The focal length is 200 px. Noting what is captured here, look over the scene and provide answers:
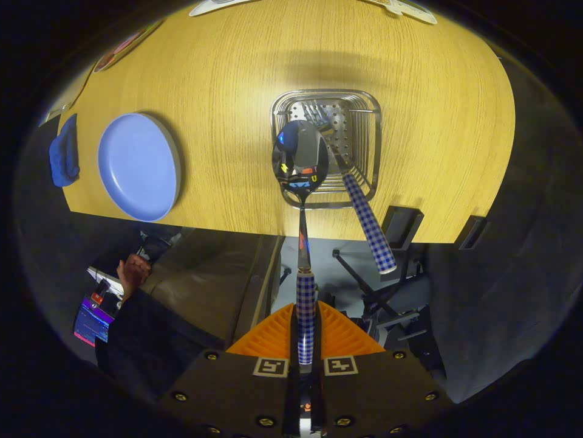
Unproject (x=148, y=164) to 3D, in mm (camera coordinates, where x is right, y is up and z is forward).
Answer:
(-227, 100, 243)

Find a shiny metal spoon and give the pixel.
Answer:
(300, 159)

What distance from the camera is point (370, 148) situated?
0.204m

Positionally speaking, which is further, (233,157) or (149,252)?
(149,252)

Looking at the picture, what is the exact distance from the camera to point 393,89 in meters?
0.158

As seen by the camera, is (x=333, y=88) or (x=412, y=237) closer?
(x=333, y=88)

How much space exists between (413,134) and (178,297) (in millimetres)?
449

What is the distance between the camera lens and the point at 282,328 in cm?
10.0

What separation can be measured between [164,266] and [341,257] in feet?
3.310

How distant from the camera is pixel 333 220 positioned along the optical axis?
0.273 meters

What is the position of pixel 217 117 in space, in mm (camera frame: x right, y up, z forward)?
(-94, 145, 205)

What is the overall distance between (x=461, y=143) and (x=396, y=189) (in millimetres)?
130

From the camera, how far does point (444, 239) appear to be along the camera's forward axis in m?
0.265

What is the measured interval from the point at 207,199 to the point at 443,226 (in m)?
0.369

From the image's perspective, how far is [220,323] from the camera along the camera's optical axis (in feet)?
0.844

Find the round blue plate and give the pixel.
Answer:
(138,165)

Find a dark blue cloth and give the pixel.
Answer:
(64, 152)

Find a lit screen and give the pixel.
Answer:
(92,319)

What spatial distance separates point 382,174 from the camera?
224 millimetres

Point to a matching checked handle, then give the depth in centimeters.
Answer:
[367, 222], 13.5 centimeters

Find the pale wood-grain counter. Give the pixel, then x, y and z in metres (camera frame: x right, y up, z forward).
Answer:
(230,91), at (-0.077, 0.175, 0.184)

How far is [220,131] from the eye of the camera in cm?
21.6
